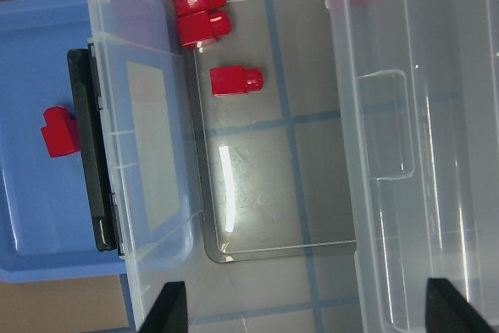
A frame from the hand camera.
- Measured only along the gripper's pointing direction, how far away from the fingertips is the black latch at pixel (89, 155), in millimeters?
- around 177 mm
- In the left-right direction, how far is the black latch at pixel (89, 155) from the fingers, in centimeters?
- left 17.0 cm
